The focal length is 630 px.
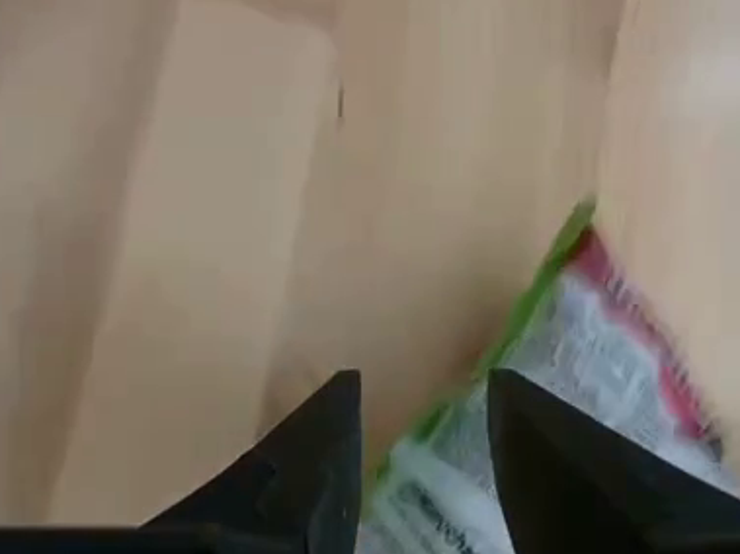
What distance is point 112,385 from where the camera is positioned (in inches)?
5.53

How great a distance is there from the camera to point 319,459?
71 mm

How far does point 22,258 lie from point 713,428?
0.207 metres

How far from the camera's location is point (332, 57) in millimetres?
168

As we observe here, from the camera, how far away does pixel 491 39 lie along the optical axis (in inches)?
7.37

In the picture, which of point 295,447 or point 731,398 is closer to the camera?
point 295,447

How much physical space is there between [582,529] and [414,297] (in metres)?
0.103

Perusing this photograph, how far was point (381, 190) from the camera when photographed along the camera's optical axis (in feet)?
0.556

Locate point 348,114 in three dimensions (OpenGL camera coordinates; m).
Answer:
(-0.006, 0.043, -0.168)

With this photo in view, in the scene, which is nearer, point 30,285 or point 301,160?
point 30,285

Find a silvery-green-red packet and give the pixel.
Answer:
[592, 389]

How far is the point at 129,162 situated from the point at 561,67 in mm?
131

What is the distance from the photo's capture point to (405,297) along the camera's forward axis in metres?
0.169

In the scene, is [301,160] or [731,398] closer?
[301,160]

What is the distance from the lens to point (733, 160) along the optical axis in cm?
22.1

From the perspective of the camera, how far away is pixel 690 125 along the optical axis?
0.214 metres

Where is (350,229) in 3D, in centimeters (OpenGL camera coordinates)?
(-0.5, 1.2, -16.5)

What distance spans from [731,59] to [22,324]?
0.240m
